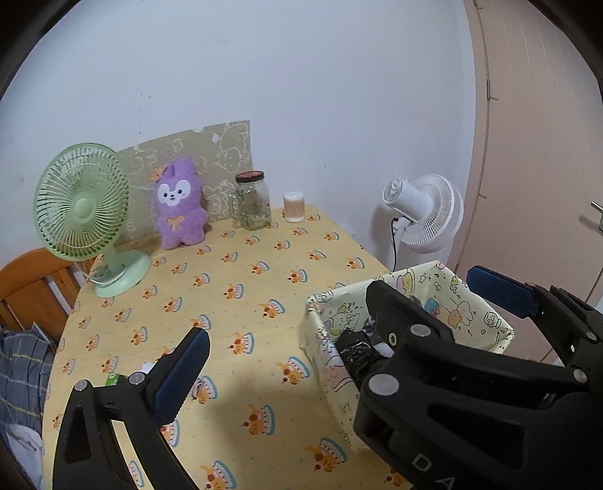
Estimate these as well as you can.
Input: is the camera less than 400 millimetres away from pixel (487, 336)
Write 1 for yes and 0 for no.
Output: 1
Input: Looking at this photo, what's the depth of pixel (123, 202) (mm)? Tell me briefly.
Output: That's 336 millimetres.
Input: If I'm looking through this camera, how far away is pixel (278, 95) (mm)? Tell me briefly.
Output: It's roughly 521 millimetres from the lens.
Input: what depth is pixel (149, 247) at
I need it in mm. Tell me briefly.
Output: It's roughly 539 millimetres from the lens.
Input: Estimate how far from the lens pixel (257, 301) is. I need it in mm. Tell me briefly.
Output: Roughly 376 millimetres from the viewpoint.
